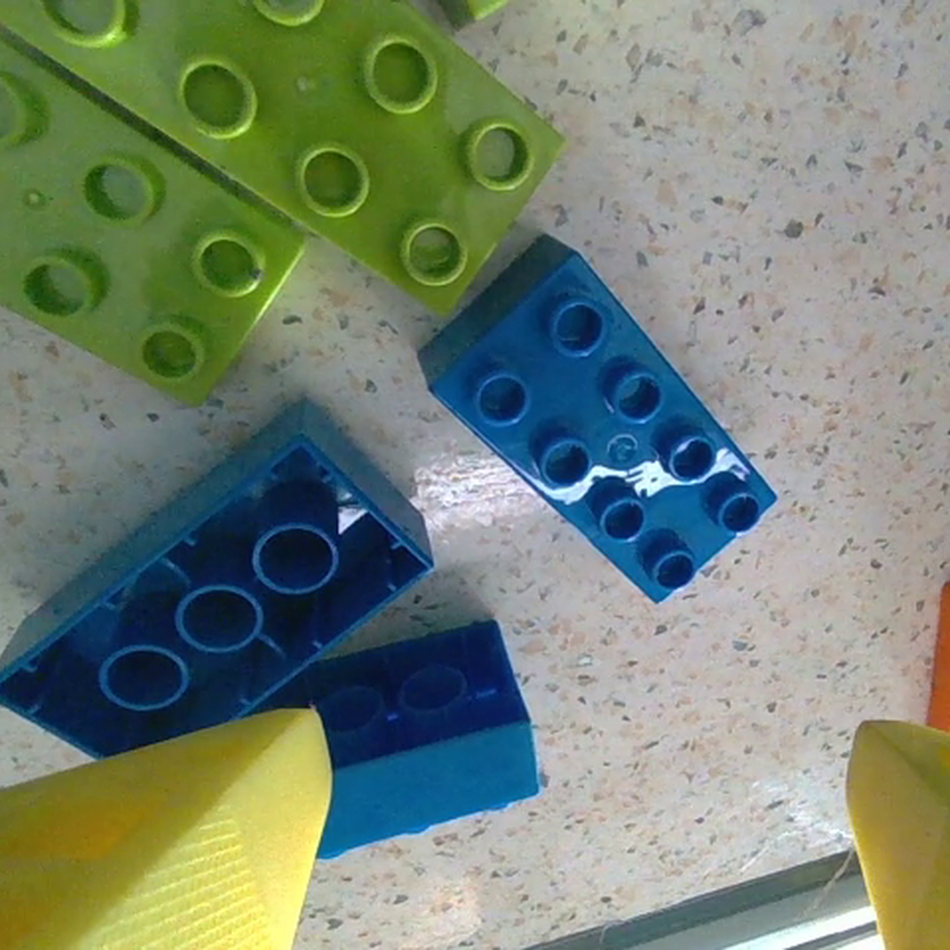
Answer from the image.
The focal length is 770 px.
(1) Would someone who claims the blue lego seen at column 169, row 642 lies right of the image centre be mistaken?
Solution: yes
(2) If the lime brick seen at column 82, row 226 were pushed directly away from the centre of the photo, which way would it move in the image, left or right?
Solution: left
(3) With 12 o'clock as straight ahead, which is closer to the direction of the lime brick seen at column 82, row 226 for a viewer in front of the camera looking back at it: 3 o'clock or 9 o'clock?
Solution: 3 o'clock
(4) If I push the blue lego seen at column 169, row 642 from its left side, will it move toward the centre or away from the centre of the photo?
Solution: toward the centre
